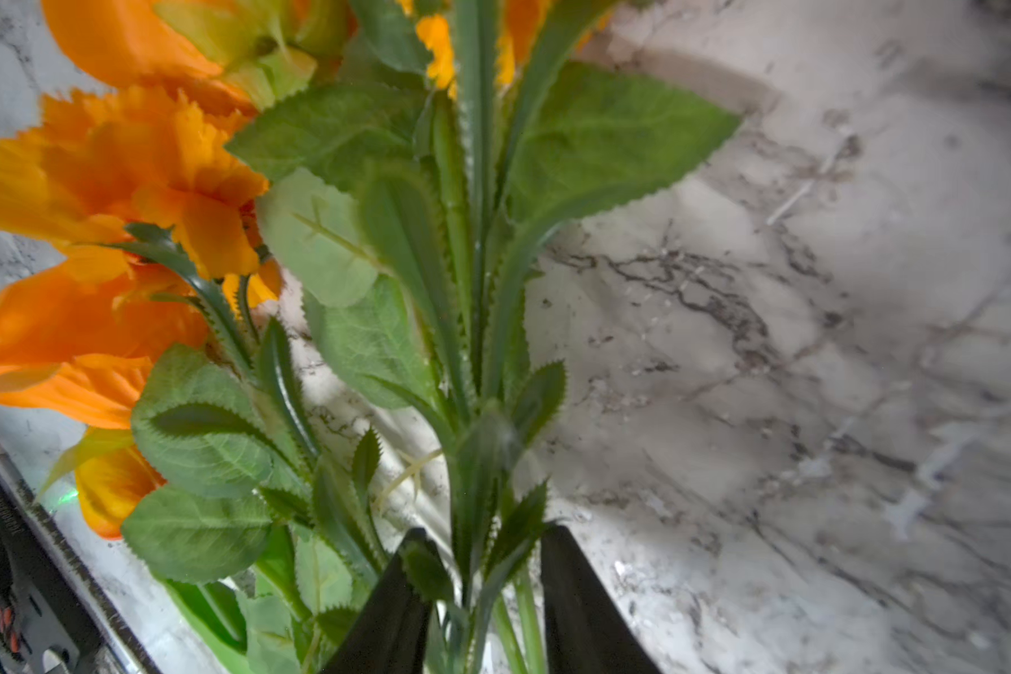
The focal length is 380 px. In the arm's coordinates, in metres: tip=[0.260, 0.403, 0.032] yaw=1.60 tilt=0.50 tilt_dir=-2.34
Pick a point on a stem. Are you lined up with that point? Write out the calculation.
Stem: at (509, 651)
Where the gripper would land: (479, 552)
Error right in the picture ≈ 0.003 m
Error up in the picture ≈ -0.041 m
Picture right, in the arm's axes = (cos(yaw), sin(yaw)) = (cos(1.60), sin(1.60)) = (-0.029, 1.000)
Picture up, in the arm's axes = (-sin(yaw), cos(yaw)) = (-1.000, -0.029)
Move = error right × picture right + error up × picture up = 0.003 × (-0.029, 1.000) + (-0.041) × (-1.000, -0.029) = (0.041, 0.004) m
Target = tip + move = (0.260, 0.403) + (0.041, 0.004) = (0.301, 0.407) m
Length of the move = √(0.041² + 0.004²) = 0.041 m
Lined up (within 0.02 m)? 0.041 ≥ 0.02, so no
